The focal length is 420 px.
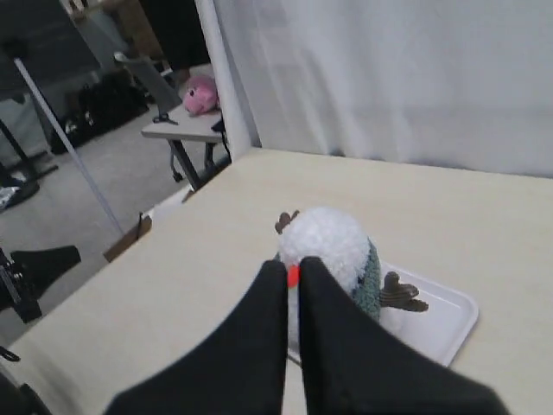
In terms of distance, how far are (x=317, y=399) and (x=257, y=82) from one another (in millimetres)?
975

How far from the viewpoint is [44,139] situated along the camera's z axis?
16.266ft

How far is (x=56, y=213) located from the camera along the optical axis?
143.39 inches

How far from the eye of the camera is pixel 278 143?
1.089 meters

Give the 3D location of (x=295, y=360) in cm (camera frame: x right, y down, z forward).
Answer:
(2.5, 22.3, 56.1)

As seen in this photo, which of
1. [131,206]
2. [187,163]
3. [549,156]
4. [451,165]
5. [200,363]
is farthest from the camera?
[131,206]

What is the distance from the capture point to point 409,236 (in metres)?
0.697

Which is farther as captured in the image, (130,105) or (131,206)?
(130,105)

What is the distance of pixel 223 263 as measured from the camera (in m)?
0.776

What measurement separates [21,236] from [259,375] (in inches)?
158.48

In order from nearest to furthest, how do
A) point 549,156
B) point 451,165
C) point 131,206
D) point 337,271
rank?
1. point 337,271
2. point 549,156
3. point 451,165
4. point 131,206

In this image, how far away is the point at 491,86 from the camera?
2.248 feet

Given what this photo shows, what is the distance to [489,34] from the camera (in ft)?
2.105

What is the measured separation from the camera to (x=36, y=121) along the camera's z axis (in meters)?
4.860

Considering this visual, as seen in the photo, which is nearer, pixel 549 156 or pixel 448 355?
pixel 448 355

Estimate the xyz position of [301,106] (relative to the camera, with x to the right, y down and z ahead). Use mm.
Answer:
(60, -189, 965)

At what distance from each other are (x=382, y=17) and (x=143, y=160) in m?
3.591

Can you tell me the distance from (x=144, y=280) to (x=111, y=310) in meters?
0.077

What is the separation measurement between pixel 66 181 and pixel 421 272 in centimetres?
427.4

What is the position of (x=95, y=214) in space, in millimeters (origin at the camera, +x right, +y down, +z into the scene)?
(-1435, 197, 3414)

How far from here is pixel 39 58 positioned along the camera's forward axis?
4.605 ft

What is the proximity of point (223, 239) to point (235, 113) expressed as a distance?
0.383m

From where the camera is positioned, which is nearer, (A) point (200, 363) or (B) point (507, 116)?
(A) point (200, 363)
